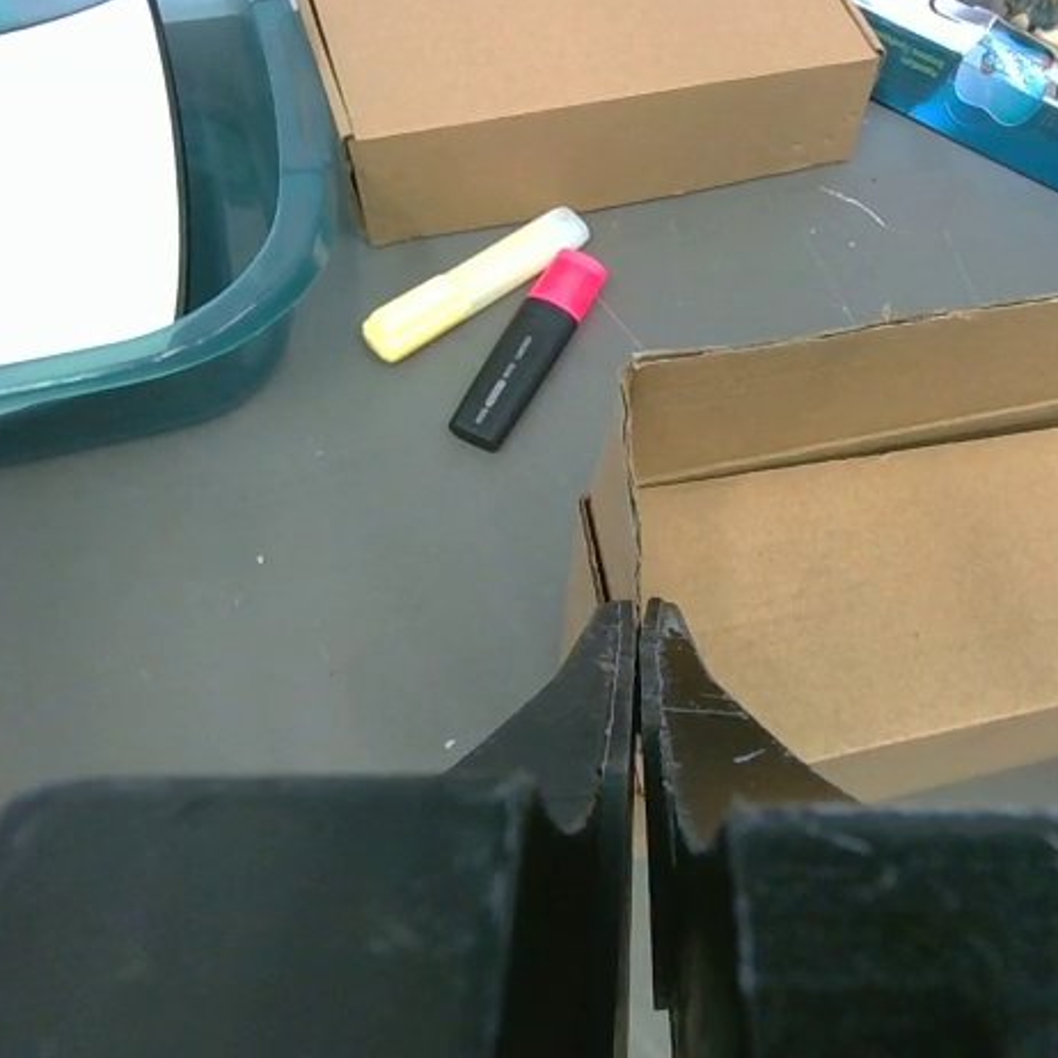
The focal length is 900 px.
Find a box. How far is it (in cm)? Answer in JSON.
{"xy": [502, 90], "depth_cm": 39.4}
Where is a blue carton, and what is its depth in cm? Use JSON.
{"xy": [972, 79], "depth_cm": 47.8}
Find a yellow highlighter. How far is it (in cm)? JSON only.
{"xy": [427, 312], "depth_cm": 39.3}
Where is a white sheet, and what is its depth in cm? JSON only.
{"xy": [35, 166], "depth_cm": 37.1}
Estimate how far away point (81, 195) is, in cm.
36.3
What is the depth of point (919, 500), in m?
0.188
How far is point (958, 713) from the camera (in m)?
0.169
